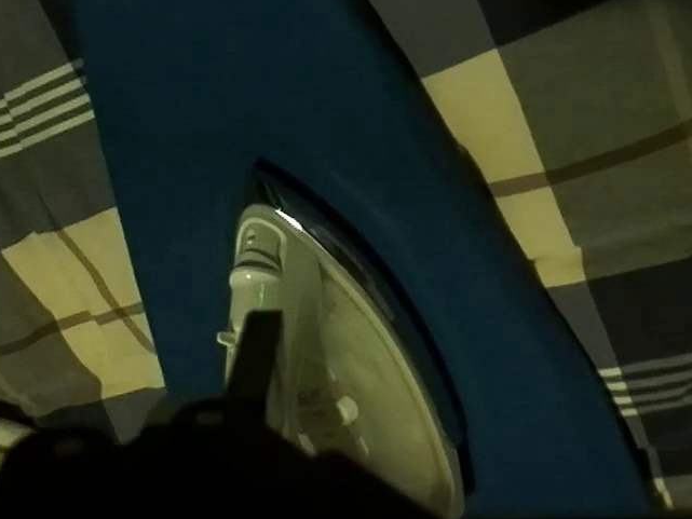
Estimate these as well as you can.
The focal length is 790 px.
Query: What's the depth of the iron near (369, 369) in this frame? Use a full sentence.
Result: The z-distance from the camera to the iron near (369, 369) is 46.4 cm.
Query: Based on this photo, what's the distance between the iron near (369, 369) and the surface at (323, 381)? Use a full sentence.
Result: Going straight from the iron near (369, 369) to the surface at (323, 381) covers 2.9 cm.
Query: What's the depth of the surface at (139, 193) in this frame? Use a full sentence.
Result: The surface at (139, 193) appears at a camera distance of 50.8 cm.
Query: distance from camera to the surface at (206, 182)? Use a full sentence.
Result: Relative to the camera, the surface at (206, 182) sits at a depth of 48.7 cm.
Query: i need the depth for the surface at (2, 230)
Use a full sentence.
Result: The surface at (2, 230) has a depth from the camera of 57.6 cm.
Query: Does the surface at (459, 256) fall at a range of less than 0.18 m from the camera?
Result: nope
